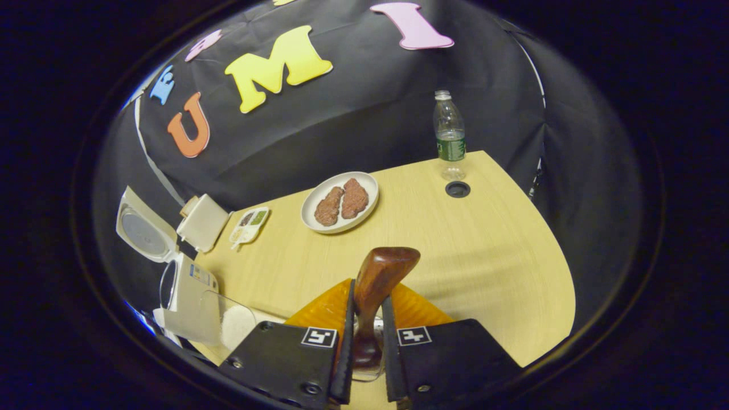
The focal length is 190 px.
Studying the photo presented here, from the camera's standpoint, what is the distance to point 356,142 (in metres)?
0.53

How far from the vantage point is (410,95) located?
16.68 inches

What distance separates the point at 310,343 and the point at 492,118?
2.335 feet

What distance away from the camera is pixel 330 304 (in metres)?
0.10

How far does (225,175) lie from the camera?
1.956ft

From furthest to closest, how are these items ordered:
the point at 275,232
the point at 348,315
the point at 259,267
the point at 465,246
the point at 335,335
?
the point at 275,232 > the point at 259,267 > the point at 465,246 > the point at 348,315 > the point at 335,335

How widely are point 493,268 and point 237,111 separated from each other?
2.727 feet

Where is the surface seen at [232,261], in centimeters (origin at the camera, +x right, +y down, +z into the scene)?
(-39.5, 17.6, 41.5)

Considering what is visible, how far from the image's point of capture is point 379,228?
34.1cm

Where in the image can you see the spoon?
(377, 279)

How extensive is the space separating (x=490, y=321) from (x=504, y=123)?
659mm

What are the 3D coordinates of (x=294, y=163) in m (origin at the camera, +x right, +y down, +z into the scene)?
(-0.246, -0.179, 0.581)

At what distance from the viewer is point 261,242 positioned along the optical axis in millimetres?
436

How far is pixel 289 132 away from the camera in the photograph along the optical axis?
50.7cm

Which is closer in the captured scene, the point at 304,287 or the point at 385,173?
the point at 304,287

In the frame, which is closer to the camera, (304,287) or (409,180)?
(304,287)

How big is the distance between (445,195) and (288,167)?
51.8 centimetres

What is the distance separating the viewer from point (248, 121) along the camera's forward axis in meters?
0.47
